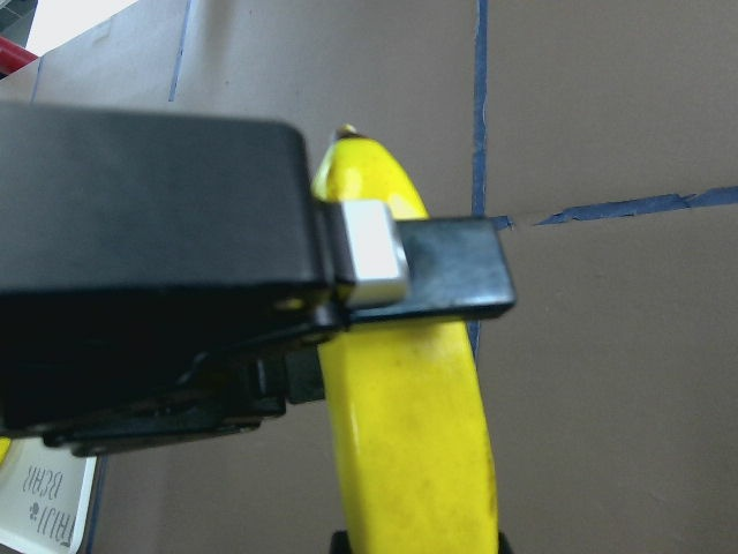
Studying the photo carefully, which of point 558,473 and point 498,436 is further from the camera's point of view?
point 498,436

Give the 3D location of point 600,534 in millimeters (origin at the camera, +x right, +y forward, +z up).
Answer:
(126, 292, -142)

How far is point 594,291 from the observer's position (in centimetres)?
32.4

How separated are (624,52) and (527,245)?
0.462 feet

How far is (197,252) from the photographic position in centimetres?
7.5

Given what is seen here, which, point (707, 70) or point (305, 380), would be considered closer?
point (305, 380)

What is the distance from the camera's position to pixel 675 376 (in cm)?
29.0

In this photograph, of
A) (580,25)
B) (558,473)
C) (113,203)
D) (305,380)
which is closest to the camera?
(113,203)

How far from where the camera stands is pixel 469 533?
111 millimetres

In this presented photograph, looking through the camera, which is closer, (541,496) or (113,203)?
(113,203)

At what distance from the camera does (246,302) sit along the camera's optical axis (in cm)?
8.0

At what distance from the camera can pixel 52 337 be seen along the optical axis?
3.05 inches

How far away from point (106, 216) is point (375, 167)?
6.9 centimetres

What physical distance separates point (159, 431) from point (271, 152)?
0.081 metres

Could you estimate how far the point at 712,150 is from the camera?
30.7 cm

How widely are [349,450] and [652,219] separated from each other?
27.6 centimetres

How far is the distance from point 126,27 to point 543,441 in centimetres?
77.4

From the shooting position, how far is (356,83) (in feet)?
1.567

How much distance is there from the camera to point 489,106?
39.6 cm

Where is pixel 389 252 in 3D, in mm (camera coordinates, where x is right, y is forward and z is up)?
(3, 95, 4)

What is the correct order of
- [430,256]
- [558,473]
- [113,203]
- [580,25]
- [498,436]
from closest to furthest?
[113,203] → [430,256] → [558,473] → [498,436] → [580,25]

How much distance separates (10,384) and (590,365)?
0.297 meters

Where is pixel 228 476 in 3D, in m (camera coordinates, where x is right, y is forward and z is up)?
(-0.119, 0.449, -0.169)
